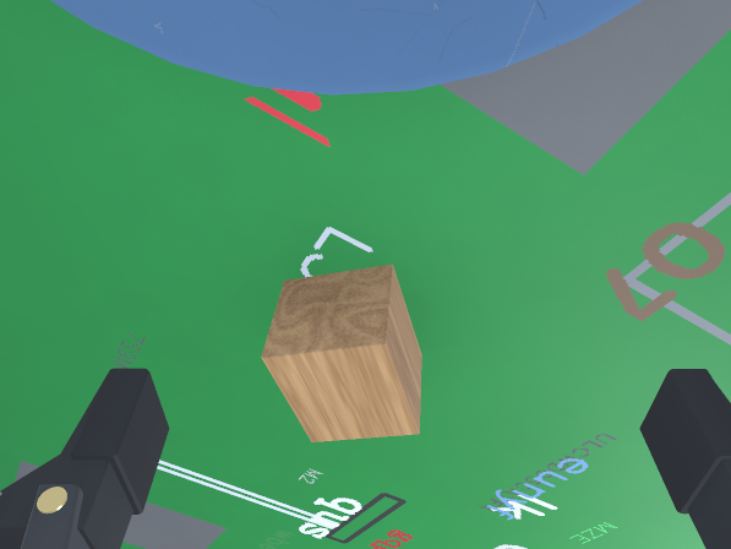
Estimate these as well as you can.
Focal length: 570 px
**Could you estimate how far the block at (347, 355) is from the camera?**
Approximately 0.178m.

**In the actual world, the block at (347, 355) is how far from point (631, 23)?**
0.120m or so.

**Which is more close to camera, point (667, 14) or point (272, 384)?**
That would be point (667, 14).

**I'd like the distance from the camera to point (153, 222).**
Point (153, 222) sits about 0.199m away.

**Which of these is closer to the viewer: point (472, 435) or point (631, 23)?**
Point (631, 23) is closest.

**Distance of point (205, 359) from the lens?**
Looks like 0.247m.

